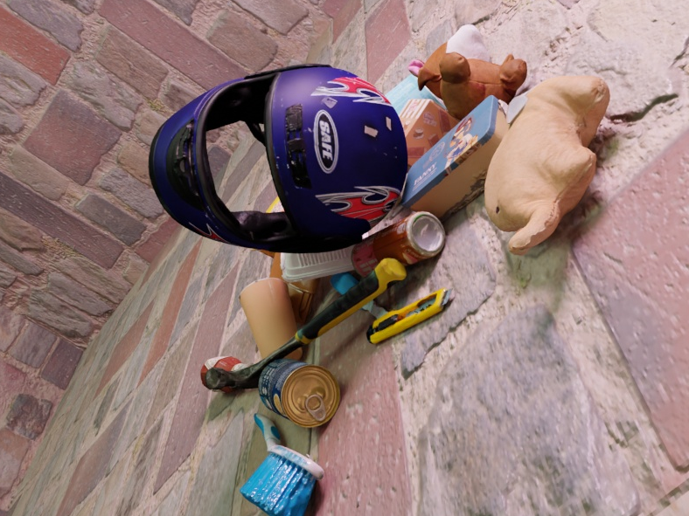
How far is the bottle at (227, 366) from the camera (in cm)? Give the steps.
Edge pixels: (202, 365), (249, 365)
Real size ~ 7.8 cm
Apparent size = 249 - 202 = 47 px
Focal length ~ 800 px
Depth = focal length * real size / apparent size = 800 * 7.8 / 47 = 132.8 cm
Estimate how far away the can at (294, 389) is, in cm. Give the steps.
Edge pixels: (258, 392), (340, 392)
Real size ~ 10.4 cm
Apparent size = 340 - 258 = 82 px
Depth = focal length * real size / apparent size = 800 * 10.4 / 82 = 101.5 cm
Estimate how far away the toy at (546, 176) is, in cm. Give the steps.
Edge pixels: (574, 76), (514, 254)
Real size ~ 18.6 cm
Apparent size = sqrt((574 - 514)**2 + (254 - 76)**2) = 188 px
Depth = focal length * real size / apparent size = 800 * 18.6 / 188 = 79.1 cm
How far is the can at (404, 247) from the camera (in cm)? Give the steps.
Edge pixels: (351, 260), (444, 227)
Real size ~ 12.6 cm
Apparent size = sqrt((444 - 351)**2 + (260 - 227)**2) = 99 px
Depth = focal length * real size / apparent size = 800 * 12.6 / 99 = 101.8 cm
